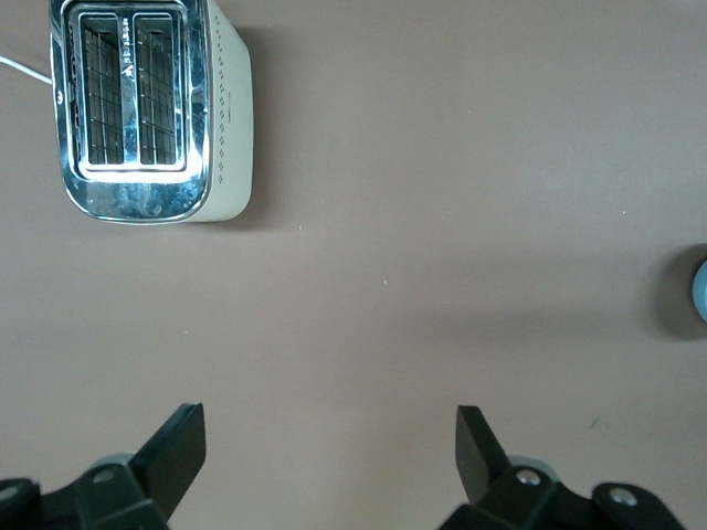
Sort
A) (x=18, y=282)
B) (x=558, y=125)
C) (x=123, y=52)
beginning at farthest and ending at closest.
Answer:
(x=18, y=282), (x=558, y=125), (x=123, y=52)

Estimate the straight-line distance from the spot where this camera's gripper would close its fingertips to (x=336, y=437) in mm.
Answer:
504

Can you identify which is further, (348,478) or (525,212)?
(348,478)

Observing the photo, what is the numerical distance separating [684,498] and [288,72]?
838mm

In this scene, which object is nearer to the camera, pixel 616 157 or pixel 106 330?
pixel 616 157

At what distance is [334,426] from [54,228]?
1.619 feet

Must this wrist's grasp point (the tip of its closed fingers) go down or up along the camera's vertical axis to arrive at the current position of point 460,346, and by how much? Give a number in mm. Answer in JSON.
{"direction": "down", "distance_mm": 47}

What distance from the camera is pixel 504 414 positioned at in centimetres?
62.3

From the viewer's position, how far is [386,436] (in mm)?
630

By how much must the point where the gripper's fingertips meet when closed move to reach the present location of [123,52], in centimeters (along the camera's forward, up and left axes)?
(24.1, 27.0, 21.3)

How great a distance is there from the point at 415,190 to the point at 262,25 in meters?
0.301

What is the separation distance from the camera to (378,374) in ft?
2.033

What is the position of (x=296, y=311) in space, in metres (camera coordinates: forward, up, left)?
(0.612, -0.060, 0.086)

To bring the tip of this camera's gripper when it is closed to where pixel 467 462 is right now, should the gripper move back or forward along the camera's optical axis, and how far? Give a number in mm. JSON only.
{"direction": "back", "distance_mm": 27}

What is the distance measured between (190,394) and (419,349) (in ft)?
1.124

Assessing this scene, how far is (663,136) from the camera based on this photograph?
1.881 feet

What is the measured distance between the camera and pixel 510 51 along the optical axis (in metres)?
0.565

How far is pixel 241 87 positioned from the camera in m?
0.507

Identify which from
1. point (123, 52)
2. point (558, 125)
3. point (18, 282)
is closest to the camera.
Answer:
point (123, 52)

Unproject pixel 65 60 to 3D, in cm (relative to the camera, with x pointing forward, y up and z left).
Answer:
(40.6, 20.1, 27.9)

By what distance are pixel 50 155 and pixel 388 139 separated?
0.472 meters

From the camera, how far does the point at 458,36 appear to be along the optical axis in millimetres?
564

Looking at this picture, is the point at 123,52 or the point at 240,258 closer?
the point at 123,52

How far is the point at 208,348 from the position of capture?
0.621m

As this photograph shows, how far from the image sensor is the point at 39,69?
579mm

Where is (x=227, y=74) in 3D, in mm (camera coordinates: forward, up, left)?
(454, 209, 139)

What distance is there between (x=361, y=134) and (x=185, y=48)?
24.8 cm
